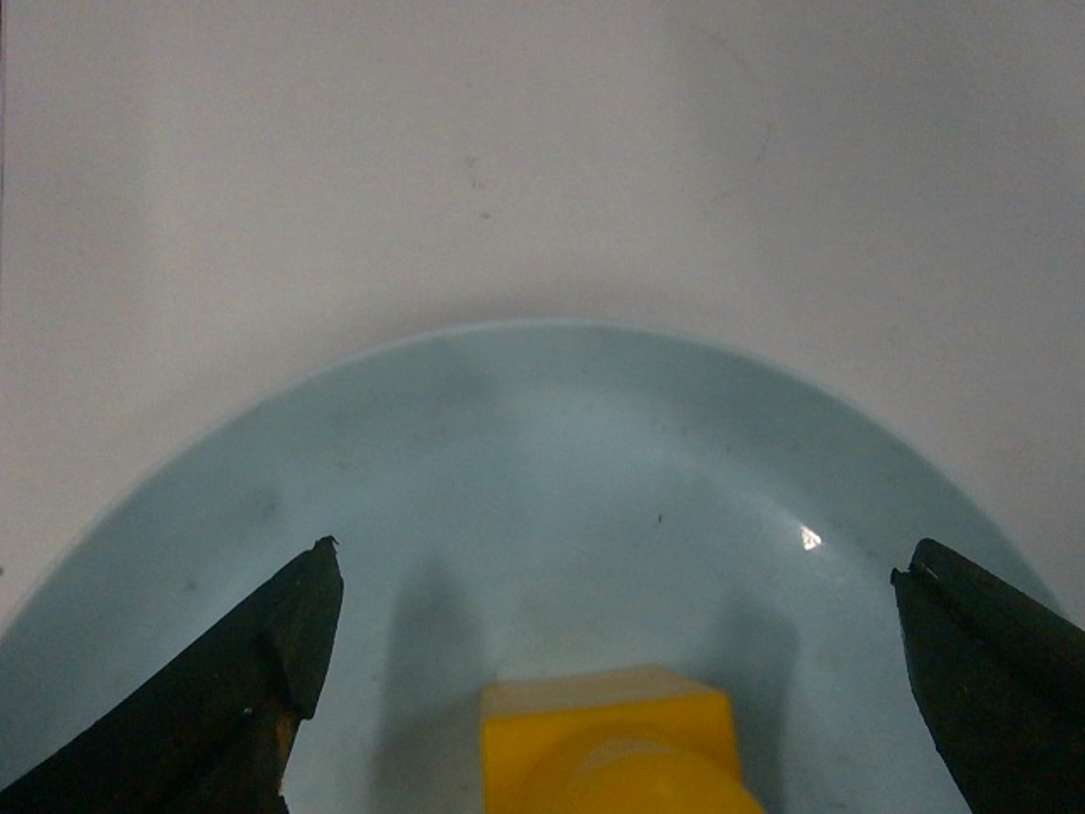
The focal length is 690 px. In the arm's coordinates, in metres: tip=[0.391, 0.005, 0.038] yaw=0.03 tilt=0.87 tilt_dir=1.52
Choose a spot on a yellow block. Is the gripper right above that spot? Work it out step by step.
Yellow block: at (611, 747)
Going straight down, the gripper lands at: (594, 592)
Offset right in the image ≈ -0.005 m, ignoring height (the point only appears right of the landing spot because of the viewpoint)
Offset up in the image ≈ -0.021 m
Image right, in the arm's axes = (cos(yaw), sin(yaw)) = (cos(0.03), sin(0.03)) = (1.000, 0.030)
Image up, in the arm's axes = (-sin(yaw), cos(yaw)) = (-0.030, 1.000)
Move = offset right × image right + offset up × image up = -0.005 × (1.000, 0.030) + (-0.021) × (-0.030, 1.000) = (-0.004, -0.021) m
Target = tip + move = (0.391, 0.005) + (-0.004, -0.021) = (0.387, -0.016) m
Distance to move = √((-0.004)² + (-0.021)²) = 0.021 m
Lined up (within 0.02 m)? 0.021 ≥ 0.02, so no
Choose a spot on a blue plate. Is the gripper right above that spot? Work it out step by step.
Blue plate: at (560, 477)
Going straight down, the gripper lands at: (594, 592)
Offset right in the image ≈ -0.006 m
Offset up in the image ≈ 0.021 m
Image right, in the arm's axes = (cos(yaw), sin(yaw)) = (cos(0.03), sin(0.03)) = (1.000, 0.030)
Image up, in the arm's axes = (-sin(yaw), cos(yaw)) = (-0.030, 1.000)
Move = offset right × image right + offset up × image up = -0.006 × (1.000, 0.030) + 0.021 × (-0.030, 1.000) = (-0.007, 0.021) m
Target = tip + move = (0.391, 0.005) + (-0.007, 0.021) = (0.384, 0.026) m
Distance to move = √((-0.007)² + 0.021²) = 0.022 m
Lined up (within 0.02 m)? 0.022 ≥ 0.02, so no
